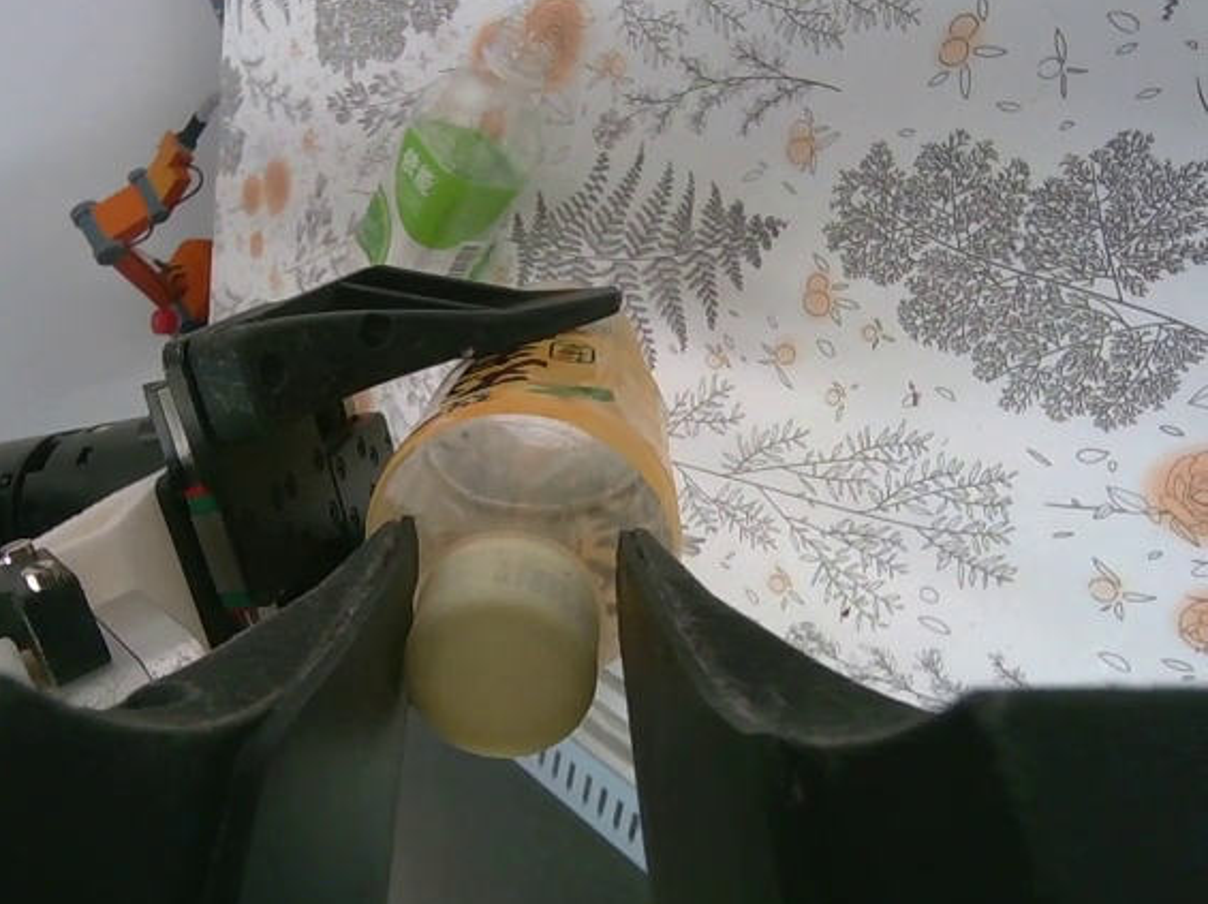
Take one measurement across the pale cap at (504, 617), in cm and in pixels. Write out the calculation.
Physical span ≈ 3.4 cm
Edges: (499, 757), (508, 533)
Apparent span = √((508 - 499)² + (757 - 533)²) = 224 px
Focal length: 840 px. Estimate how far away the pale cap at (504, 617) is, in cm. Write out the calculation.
Depth = focal length × physical span / apparent span = 840 × 3.4 / 224 = 12.8 cm
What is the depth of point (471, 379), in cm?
19.4
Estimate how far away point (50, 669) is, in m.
0.126
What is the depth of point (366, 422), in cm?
25.4
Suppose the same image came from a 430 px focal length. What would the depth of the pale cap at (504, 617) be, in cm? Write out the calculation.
Depth = focal length × physical span / apparent span = 430 × 3.4 / 224 = 6.5 cm
